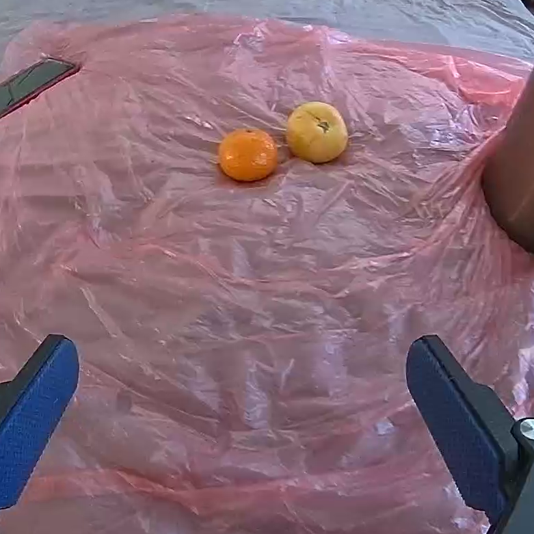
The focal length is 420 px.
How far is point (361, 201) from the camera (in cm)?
29.9
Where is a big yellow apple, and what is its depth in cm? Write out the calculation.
Pixel: (313, 128)
Endpoints: (286, 132), (346, 132)
Size in pixels = 346 − 286 = 60 px
Physical size ≈ 4.9 cm
Distance = focal length × physical size / size in pixels = 420 × 4.9 / 60 = 34.3 cm
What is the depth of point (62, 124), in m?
0.359
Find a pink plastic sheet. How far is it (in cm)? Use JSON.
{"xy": [241, 477], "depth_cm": 16.8}
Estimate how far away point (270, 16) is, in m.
0.541
